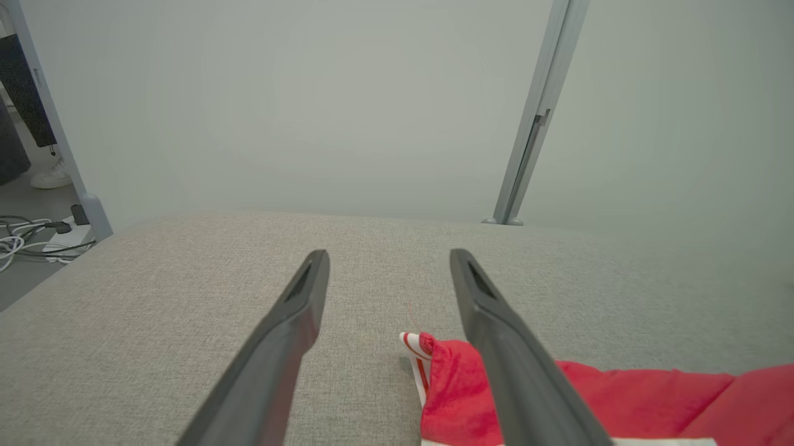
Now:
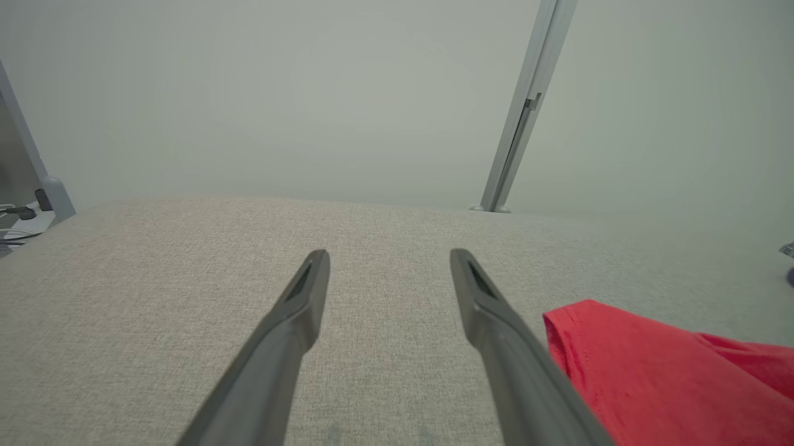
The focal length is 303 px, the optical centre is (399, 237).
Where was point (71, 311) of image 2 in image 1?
[129, 318]
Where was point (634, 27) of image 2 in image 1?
[640, 44]
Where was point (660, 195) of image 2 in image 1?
[674, 205]
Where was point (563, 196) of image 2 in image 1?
[575, 207]
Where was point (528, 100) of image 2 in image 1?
[538, 116]
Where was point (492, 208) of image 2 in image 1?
[505, 221]
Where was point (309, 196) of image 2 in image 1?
[328, 210]
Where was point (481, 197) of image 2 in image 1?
[494, 210]
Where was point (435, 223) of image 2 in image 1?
[449, 237]
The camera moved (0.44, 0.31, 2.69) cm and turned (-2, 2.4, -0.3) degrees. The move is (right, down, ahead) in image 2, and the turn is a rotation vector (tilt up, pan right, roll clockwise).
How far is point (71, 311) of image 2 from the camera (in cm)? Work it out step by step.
In image 1: (129, 318)
Lens distortion: too large to triangulate
Depth by eye ≈ 20.3 cm
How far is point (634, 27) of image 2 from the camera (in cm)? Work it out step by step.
In image 1: (640, 44)
Lens distortion: too large to triangulate
Depth by eye ≈ 57.3 cm
